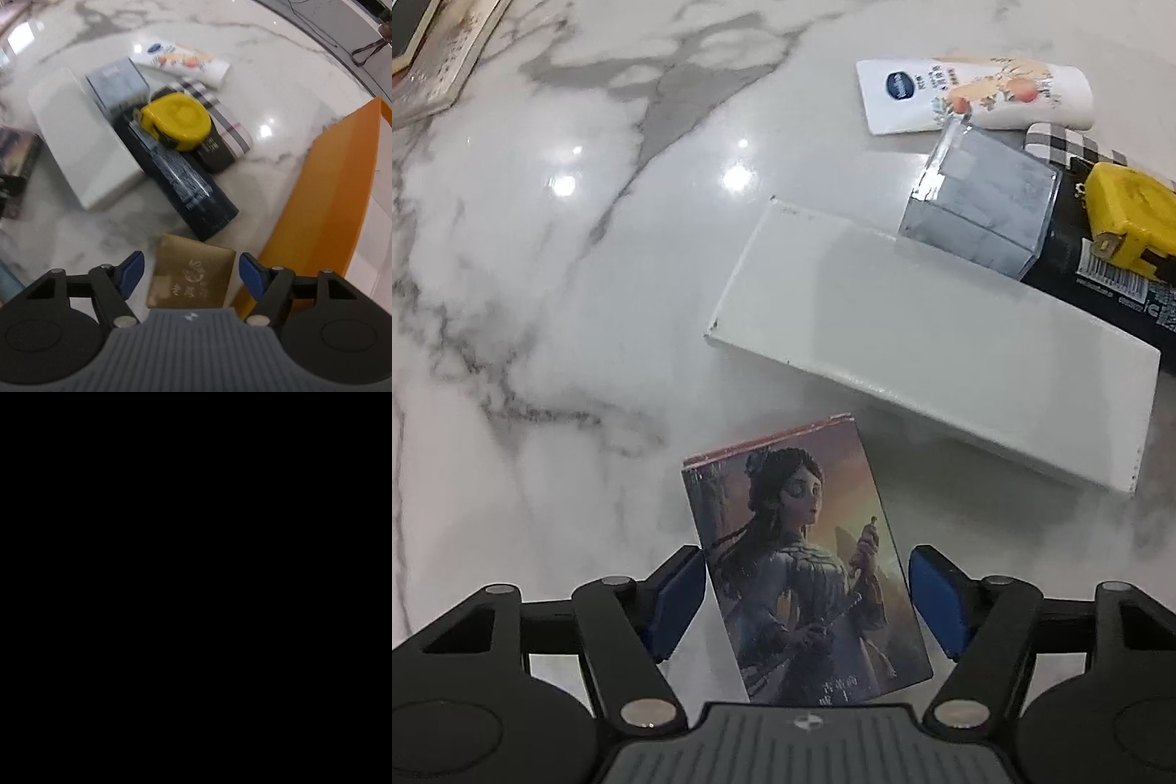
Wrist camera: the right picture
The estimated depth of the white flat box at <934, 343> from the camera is 17 cm.
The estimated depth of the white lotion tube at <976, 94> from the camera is 21 cm.
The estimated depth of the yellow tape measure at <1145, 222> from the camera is 15 cm.
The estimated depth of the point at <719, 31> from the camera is 26 cm.
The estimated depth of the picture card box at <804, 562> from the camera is 13 cm.
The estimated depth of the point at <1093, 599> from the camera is 17 cm.
